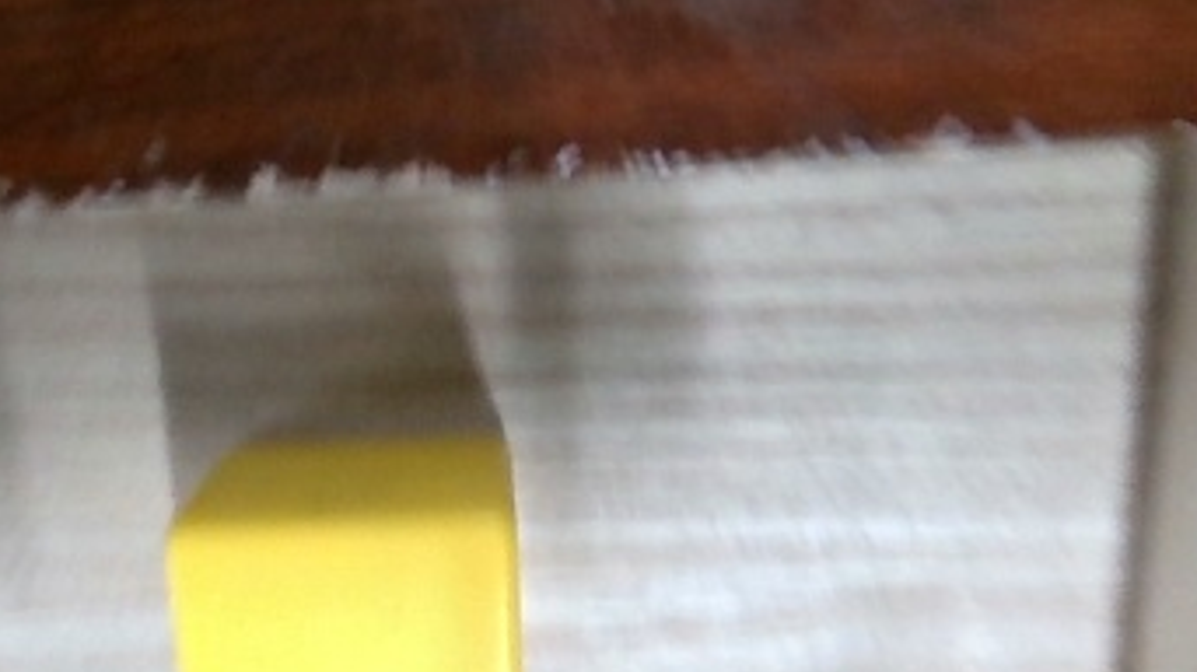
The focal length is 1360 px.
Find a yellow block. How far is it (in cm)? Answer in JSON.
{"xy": [348, 582], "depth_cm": 19.1}
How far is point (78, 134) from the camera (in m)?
0.140
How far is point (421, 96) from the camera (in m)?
0.139
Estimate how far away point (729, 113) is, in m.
0.138
